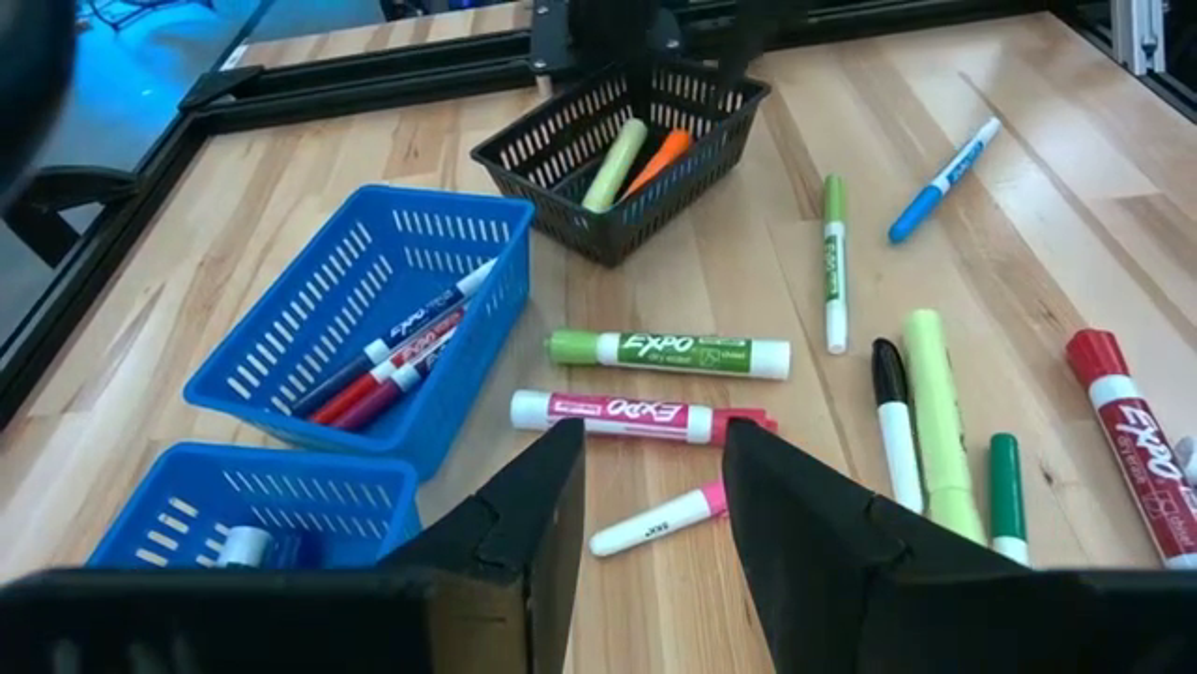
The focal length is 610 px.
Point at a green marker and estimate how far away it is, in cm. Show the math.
Pixel: (730, 356)
Opposite edges: (547, 344), (787, 360)
Size in the image = sqrt((787 - 547)^2 + (360 - 344)^2) = 241 px
Physical size ≈ 11.8 cm
Depth = focal length * physical size / size in the image = 610 * 11.8 / 241 = 29.9 cm
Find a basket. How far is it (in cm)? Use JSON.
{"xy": [543, 158], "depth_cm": 39.5}
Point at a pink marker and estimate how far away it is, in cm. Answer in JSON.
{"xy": [683, 422], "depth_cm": 26.9}
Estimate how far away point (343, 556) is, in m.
0.263
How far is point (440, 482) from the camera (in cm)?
28.3
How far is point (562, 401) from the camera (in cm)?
28.4
